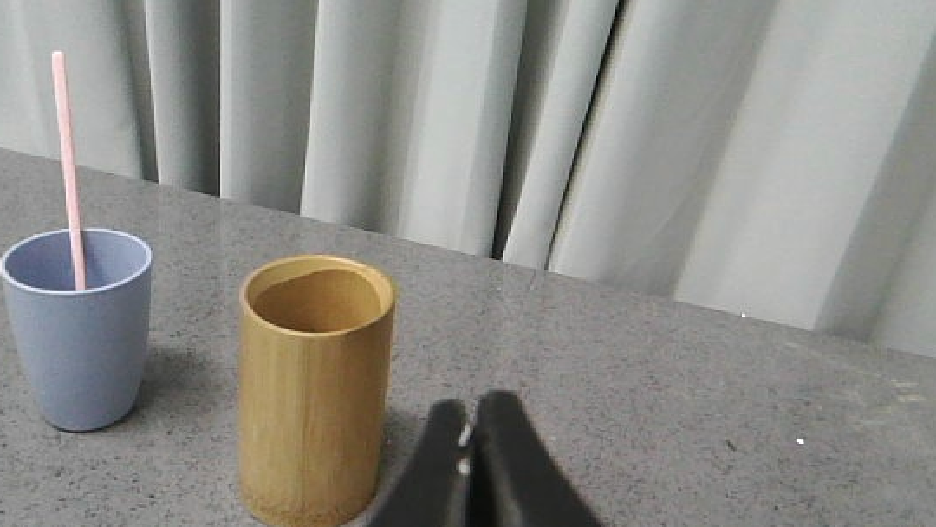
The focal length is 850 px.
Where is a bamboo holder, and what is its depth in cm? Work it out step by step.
Location: (314, 312)
Opposite edges: (240, 393), (383, 393)
Apparent size = 383 - 240 = 143 px
True size ≈ 7.4 cm
Distance = focal length · true size / apparent size = 850 · 7.4 / 143 = 44.0 cm
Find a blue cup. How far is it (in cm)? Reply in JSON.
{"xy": [80, 338], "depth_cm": 47.1}
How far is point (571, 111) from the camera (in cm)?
70.9
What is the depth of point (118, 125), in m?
0.825
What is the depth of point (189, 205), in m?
0.799
